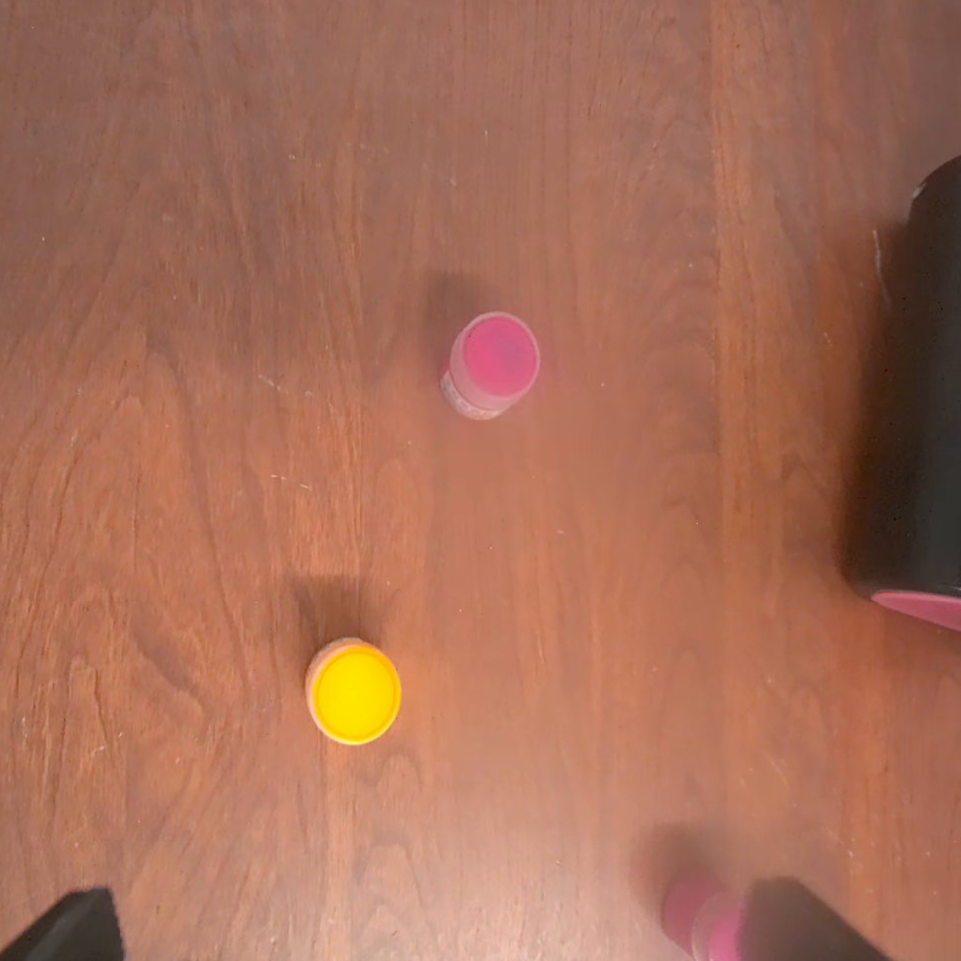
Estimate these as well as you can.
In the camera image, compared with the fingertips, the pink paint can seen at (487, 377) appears higher.
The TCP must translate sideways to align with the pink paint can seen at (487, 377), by 18 millimetres right.
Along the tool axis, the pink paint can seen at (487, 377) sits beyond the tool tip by 187 millimetres.
